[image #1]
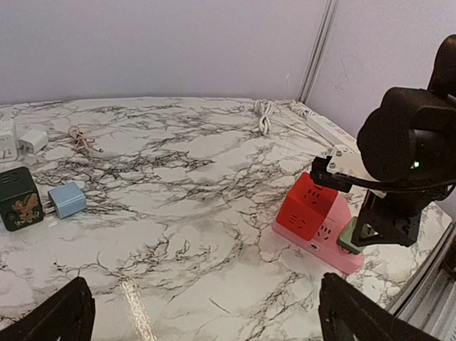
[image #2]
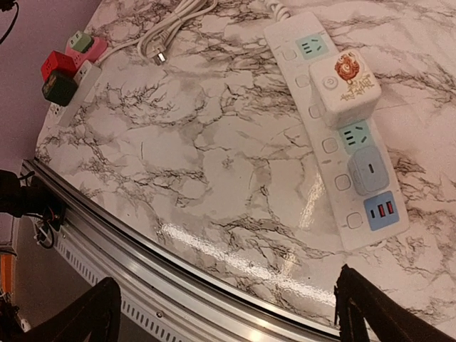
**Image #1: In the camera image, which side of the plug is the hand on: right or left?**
Right.

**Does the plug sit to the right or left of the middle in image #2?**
Right.

